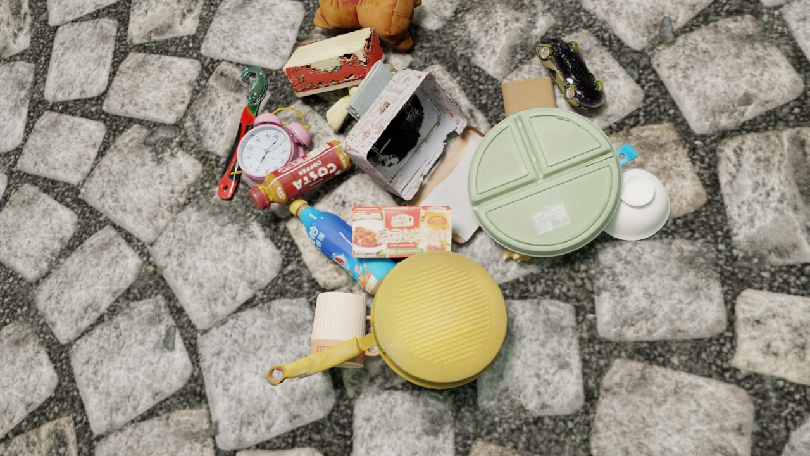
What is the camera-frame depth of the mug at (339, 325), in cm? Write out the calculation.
Edge pixels: (340, 291), (340, 367)
Actual span parallel to the image plane ≈ 11.8 cm
Span in pixels = 367 - 291 = 76 px
Focal length ≈ 580 px
Depth = focal length * actual span / span in pixels = 580 * 11.8 / 76 = 90.1 cm
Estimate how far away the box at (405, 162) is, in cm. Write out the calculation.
Edge pixels: (348, 132), (478, 228)
Actual span parallel to the image plane ≈ 26.5 cm
Span in pixels = sqrt((478 - 348)^2 + (228 - 132)^2) = 162 px
Depth = focal length * actual span / span in pixels = 580 * 26.5 / 162 = 94.9 cm
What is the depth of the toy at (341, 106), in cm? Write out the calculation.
Edge pixels: (388, 63), (328, 125)
Actual span parallel to the image plane ≈ 15.3 cm
Span in pixels = sqrt((388 - 328)^2 + (125 - 63)^2) = 86 px
Depth = focal length * actual span / span in pixels = 580 * 15.3 / 86 = 103.2 cm
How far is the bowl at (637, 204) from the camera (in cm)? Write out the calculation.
Edge pixels: (649, 172), (627, 240)
Actual span parallel to the image plane ≈ 10.9 cm
Span in pixels = sqrt((649 - 627)^2 + (240 - 172)^2) = 71 px
Depth = focal length * actual span / span in pixels = 580 * 10.9 / 71 = 89.0 cm
